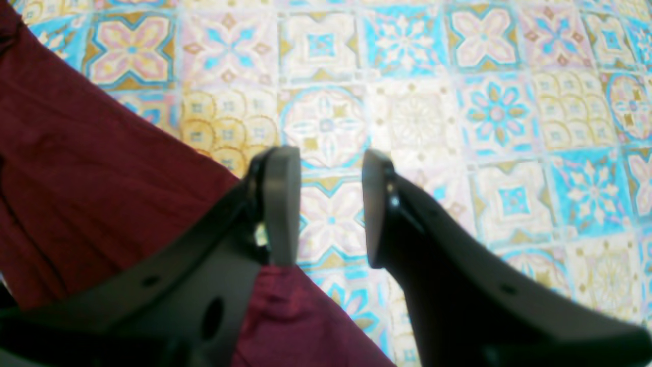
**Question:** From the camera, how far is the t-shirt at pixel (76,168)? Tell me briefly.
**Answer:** I'd estimate 229 mm.

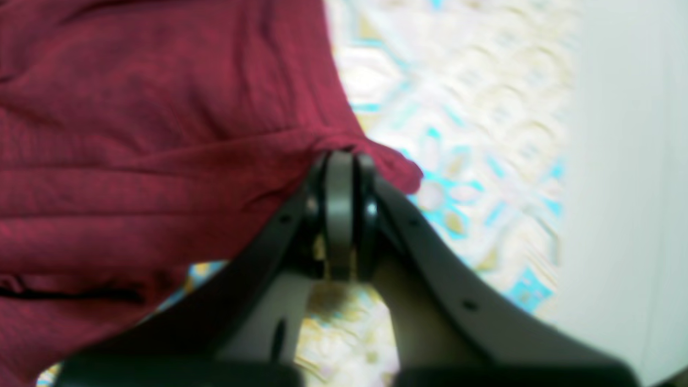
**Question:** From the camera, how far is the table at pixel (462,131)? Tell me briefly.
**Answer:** I'd estimate 168 mm.

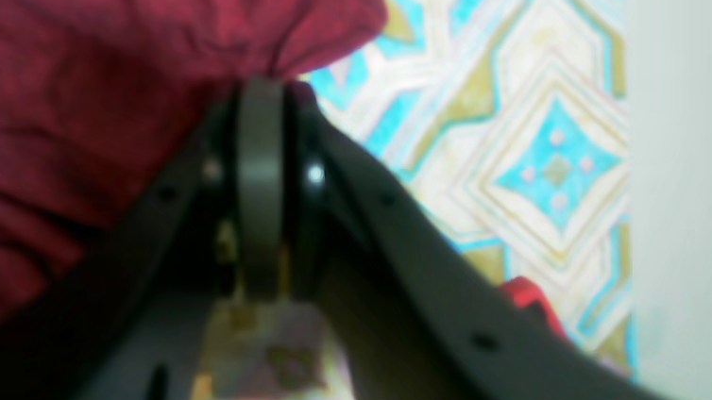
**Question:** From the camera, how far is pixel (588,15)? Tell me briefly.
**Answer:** I'd estimate 154 mm.

